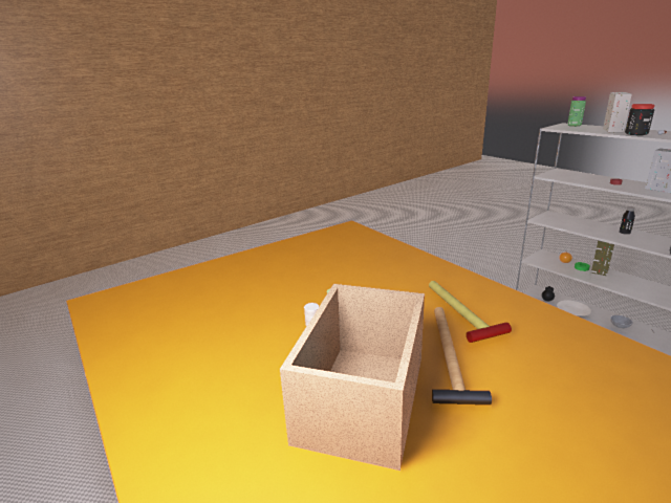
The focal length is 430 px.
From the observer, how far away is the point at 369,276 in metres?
1.36

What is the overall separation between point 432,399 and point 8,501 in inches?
57.94

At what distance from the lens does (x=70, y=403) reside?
181.5 centimetres

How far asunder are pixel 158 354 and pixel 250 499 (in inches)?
18.74

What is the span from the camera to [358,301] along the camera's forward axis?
949mm

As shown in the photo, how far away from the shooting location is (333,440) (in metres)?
0.73

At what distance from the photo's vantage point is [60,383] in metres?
1.94

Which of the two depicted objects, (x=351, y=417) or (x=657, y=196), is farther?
(x=657, y=196)

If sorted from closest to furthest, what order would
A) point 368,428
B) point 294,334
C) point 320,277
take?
point 368,428 → point 294,334 → point 320,277

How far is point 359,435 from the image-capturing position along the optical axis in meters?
0.71

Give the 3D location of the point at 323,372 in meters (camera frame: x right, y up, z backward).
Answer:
(-0.019, -0.194, -0.692)

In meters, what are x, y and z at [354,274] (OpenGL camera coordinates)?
(0.062, -0.072, -1.381)

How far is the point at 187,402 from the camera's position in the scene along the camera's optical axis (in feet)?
2.89

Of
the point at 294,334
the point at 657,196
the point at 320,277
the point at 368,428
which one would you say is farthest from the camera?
the point at 657,196

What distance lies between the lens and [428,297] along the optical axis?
1231mm

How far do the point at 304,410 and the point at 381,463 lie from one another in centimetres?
15.6

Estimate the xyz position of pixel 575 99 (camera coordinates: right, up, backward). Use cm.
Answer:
(113.1, 72.0, -204.2)

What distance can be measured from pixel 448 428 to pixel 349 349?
0.957 ft

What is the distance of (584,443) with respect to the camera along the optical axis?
0.75m

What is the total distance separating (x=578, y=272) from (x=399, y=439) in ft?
6.20

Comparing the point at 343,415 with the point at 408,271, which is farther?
the point at 408,271

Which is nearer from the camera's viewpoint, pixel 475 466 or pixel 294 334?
pixel 475 466

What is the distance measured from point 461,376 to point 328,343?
0.28 meters
